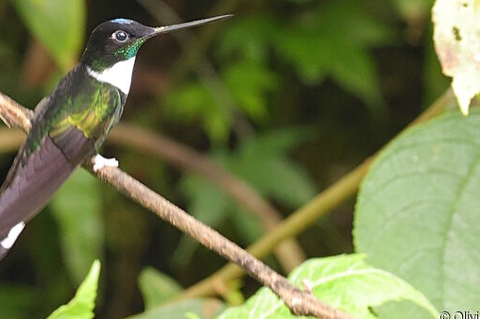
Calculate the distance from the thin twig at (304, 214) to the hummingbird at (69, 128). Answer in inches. Straight line: 5.3 in.
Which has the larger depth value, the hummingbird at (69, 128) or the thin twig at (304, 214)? The thin twig is further away.
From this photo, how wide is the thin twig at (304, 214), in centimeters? Somewhere near 0.9 cm.
